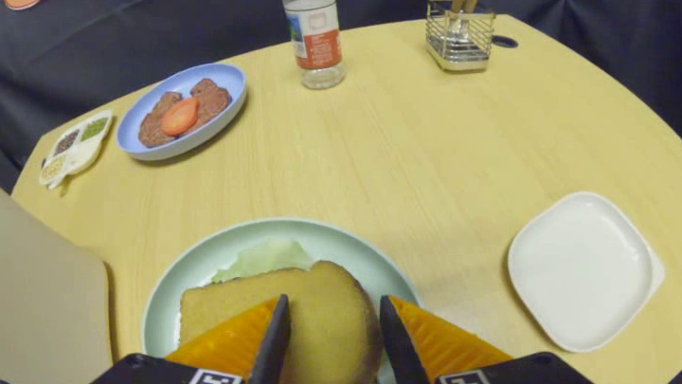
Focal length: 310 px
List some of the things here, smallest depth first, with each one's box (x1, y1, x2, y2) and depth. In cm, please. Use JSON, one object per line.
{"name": "green lettuce leaf", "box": [211, 238, 314, 283], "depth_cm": 21.5}
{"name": "tomato slice", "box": [160, 97, 198, 137], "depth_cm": 35.8}
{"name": "brown meat patty", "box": [138, 91, 183, 148], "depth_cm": 35.8}
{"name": "brown meat patty", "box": [191, 79, 230, 129], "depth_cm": 39.5}
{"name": "blue plate", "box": [116, 64, 246, 161], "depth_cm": 42.4}

